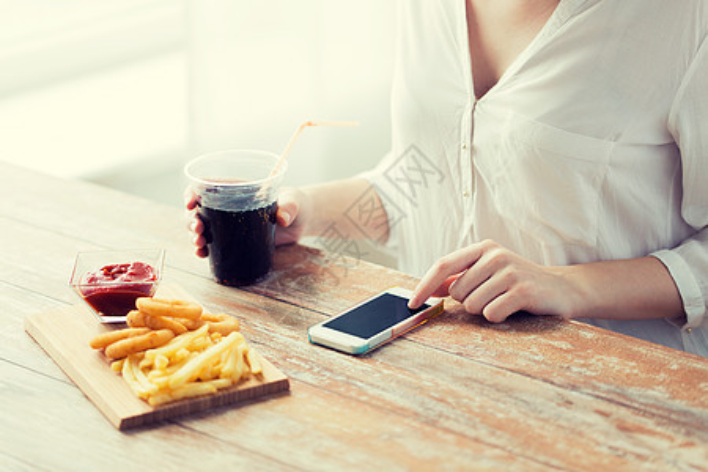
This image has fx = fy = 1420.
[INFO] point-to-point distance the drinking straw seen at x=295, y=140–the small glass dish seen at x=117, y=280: 0.2m
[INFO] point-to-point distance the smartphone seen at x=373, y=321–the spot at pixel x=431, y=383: 0.1m
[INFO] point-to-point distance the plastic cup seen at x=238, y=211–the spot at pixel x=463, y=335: 0.2m
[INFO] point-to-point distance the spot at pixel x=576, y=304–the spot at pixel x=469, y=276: 0.1m
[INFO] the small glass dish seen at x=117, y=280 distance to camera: 1.2m
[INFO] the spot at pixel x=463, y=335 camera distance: 1.2m
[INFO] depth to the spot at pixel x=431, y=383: 1.1m
